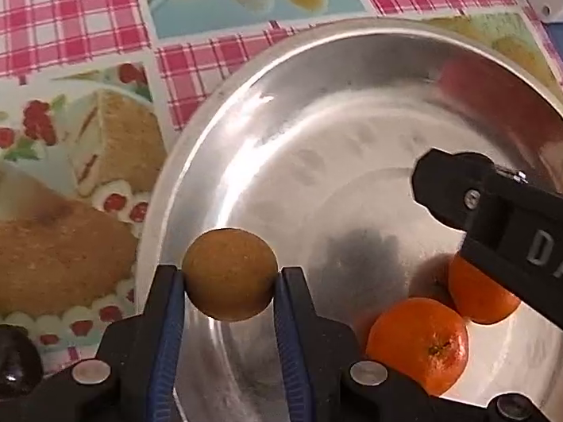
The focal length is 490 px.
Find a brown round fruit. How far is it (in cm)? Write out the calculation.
Location: (229, 267)
Edge pixels: (216, 319), (239, 230)
Size in pixels = √((239 - 216)² + (319 - 230)²) = 92 px
True size ≈ 2.4 cm
Distance = focal length · true size / size in pixels = 490 · 2.4 / 92 = 12.8 cm
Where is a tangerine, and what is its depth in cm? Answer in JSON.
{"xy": [419, 339], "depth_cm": 15.1}
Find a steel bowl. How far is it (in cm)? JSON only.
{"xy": [304, 149], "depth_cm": 20.9}
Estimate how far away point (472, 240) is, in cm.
7.9
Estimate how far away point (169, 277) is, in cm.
11.1
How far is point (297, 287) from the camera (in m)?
0.11
